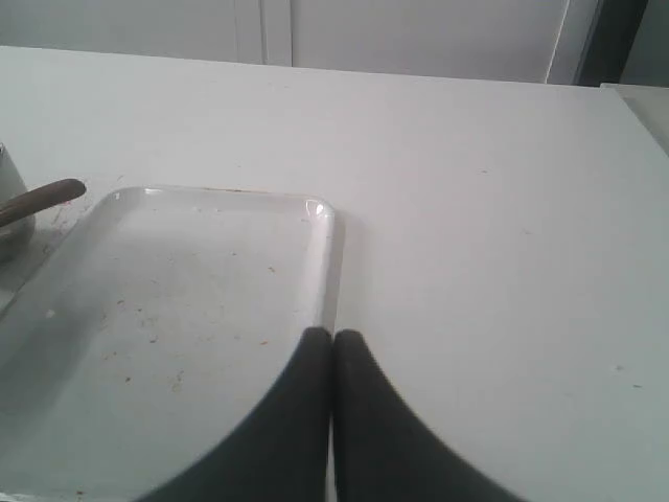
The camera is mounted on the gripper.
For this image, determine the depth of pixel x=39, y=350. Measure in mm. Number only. 327
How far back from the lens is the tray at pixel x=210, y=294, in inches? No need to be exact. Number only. 15
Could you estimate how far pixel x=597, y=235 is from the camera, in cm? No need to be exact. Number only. 42
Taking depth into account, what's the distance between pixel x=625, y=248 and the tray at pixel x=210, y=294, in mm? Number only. 323
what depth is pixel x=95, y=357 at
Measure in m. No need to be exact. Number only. 0.32
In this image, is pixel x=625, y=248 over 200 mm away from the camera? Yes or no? Yes
